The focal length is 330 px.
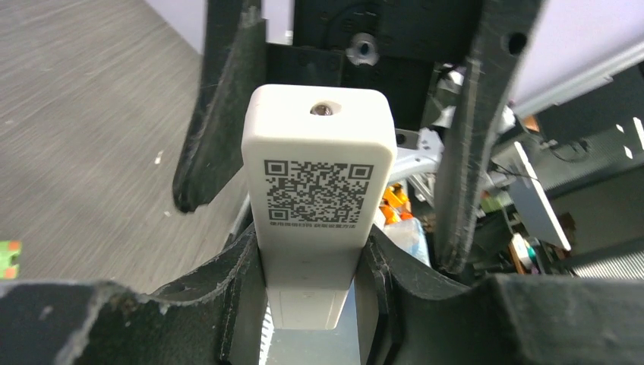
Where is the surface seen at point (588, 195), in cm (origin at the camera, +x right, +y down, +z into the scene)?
(332.1, 15.5, 404.8)

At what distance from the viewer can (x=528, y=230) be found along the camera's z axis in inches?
37.95

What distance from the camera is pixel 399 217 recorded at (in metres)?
1.032

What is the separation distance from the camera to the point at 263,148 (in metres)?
0.072

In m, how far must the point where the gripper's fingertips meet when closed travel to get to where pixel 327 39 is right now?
0.089

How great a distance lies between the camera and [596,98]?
0.762 m

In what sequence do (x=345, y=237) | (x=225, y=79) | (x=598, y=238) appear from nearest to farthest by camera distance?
(x=345, y=237) → (x=225, y=79) → (x=598, y=238)

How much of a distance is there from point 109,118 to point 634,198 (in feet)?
16.926

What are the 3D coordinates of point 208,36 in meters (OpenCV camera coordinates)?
(-0.045, -0.058, 0.129)

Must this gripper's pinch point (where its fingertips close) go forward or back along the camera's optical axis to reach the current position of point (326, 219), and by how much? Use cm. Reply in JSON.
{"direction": "back", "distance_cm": 5.7}

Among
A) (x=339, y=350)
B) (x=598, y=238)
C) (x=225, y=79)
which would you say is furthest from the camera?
(x=598, y=238)

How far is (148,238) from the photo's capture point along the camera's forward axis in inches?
16.48

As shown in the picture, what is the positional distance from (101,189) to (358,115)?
16.90 inches

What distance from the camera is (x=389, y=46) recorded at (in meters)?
0.147

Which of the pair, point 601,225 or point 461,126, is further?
point 601,225

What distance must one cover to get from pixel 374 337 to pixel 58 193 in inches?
16.34

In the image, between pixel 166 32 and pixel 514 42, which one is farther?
pixel 166 32

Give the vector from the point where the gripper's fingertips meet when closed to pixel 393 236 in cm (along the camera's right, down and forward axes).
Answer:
(18.9, 12.0, 71.1)

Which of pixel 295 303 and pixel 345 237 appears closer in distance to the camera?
pixel 345 237

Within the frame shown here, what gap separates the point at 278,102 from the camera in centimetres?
7.6

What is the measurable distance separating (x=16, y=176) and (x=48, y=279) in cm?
11.5

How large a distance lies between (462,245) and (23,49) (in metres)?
0.543

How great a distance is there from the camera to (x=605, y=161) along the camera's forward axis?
402.0 centimetres

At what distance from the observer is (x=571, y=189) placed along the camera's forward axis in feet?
13.501

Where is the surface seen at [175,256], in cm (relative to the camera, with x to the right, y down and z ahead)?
(-19.6, 9.7, 43.5)

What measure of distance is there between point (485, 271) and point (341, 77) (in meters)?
3.238

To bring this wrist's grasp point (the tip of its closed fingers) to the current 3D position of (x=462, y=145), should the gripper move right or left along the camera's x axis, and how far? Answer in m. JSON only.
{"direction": "right", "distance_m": 0.049}
